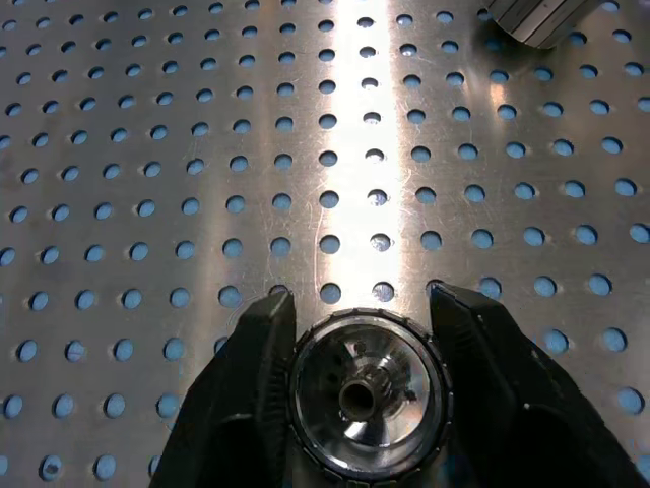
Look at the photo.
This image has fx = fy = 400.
Nearer to camera: the metal rollers near (368, 398), or point (407, 172)?
=> the metal rollers near (368, 398)
Hey, which is nearer the camera, point (629, 325) or point (512, 145)?
=> point (629, 325)
distance from camera to point (69, 291) (metres)?
=> ~0.133m
